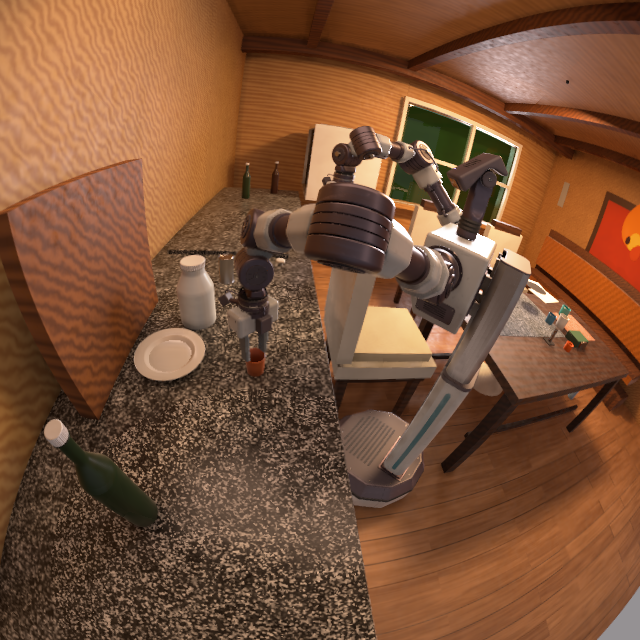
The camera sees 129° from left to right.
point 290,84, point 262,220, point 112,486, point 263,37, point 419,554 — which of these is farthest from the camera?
point 290,84

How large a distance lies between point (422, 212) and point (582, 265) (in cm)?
253.4

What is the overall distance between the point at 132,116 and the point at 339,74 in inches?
111.69

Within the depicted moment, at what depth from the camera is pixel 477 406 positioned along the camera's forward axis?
189.4cm

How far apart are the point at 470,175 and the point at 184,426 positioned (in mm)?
906

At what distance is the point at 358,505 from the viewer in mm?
1201

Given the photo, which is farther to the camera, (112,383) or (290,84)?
(290,84)

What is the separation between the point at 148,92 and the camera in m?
0.748

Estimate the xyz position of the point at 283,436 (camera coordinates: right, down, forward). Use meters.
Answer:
(-0.084, 0.267, 0.608)

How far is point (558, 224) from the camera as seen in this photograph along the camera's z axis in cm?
321.6

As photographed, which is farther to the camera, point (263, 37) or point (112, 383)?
point (263, 37)

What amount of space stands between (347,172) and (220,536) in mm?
944

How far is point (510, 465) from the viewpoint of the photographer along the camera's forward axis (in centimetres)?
146.5

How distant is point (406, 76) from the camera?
222.6 centimetres

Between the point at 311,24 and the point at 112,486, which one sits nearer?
the point at 112,486

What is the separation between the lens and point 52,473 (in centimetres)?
36.9

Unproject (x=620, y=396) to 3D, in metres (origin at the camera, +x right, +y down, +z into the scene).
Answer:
(3.447, 0.877, 1.833)

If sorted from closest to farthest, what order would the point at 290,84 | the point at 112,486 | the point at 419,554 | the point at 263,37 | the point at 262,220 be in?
1. the point at 112,486
2. the point at 262,220
3. the point at 419,554
4. the point at 263,37
5. the point at 290,84

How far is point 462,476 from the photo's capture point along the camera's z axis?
4.637ft

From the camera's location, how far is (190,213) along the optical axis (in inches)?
66.68

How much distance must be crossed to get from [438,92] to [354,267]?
3.884 meters

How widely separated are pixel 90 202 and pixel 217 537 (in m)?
0.741

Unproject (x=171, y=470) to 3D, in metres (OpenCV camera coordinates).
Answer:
(-0.314, 0.319, 0.484)
